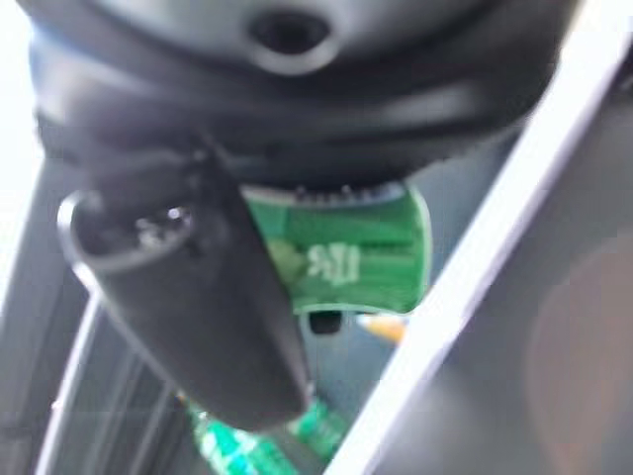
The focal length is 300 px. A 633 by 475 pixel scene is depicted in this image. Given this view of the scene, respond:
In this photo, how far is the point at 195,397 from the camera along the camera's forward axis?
61 mm

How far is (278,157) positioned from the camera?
6.0 centimetres

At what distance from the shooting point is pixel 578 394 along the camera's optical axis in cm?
22.3

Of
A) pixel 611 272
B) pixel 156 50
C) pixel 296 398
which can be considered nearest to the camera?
pixel 156 50

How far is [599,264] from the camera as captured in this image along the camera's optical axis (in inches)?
8.75

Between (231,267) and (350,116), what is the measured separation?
1.38 inches

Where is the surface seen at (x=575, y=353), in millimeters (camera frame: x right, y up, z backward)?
(198, -80, -225)

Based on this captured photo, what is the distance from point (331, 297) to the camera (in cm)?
8.4

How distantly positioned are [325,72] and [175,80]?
0.077 feet

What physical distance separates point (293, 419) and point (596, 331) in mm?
262

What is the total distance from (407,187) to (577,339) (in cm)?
24.1

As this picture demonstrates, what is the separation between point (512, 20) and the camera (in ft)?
0.14

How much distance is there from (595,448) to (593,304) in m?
0.11

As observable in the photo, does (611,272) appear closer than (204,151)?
No

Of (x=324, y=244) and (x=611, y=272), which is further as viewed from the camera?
(x=611, y=272)

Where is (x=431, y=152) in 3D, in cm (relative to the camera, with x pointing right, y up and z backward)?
(2.4, 1.9, -6.1)

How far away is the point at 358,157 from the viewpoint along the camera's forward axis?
2.42 inches

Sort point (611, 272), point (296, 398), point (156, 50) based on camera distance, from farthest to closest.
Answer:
point (611, 272)
point (296, 398)
point (156, 50)

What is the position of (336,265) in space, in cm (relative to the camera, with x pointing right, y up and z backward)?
(0.6, -0.5, -8.1)

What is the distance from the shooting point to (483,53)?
48 mm

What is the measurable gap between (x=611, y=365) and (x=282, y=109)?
29.8 cm

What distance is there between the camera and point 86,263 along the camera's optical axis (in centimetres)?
4.9

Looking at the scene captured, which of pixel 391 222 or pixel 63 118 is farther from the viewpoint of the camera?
pixel 391 222
